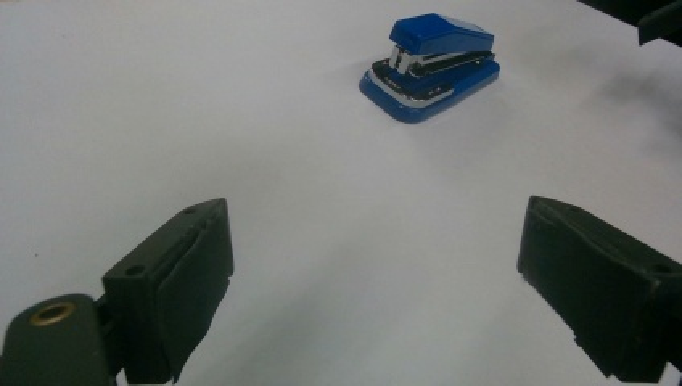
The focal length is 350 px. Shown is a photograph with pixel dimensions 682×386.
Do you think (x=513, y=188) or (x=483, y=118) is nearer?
(x=513, y=188)

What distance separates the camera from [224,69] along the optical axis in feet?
0.828

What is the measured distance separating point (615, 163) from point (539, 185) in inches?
3.31

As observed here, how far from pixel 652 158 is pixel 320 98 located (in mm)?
267

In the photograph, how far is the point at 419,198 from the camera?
205 mm

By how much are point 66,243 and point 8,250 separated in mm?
21

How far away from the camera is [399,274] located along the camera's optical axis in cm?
17.2

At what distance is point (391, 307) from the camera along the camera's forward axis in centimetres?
16.0

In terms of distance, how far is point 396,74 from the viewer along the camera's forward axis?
9.90 inches

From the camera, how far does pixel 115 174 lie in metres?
0.181

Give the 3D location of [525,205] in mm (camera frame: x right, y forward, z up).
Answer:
(115, 217, -7)

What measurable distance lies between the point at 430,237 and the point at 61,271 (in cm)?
17.2

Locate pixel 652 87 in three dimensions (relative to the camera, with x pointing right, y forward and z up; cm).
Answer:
(32.0, 35.7, 10.9)

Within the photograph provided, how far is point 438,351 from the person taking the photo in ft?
0.496

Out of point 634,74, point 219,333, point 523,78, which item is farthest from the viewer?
point 634,74

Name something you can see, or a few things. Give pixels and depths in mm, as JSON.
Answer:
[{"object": "stapler", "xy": [431, 68], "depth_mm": 252}]

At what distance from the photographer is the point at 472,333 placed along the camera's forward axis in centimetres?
15.8
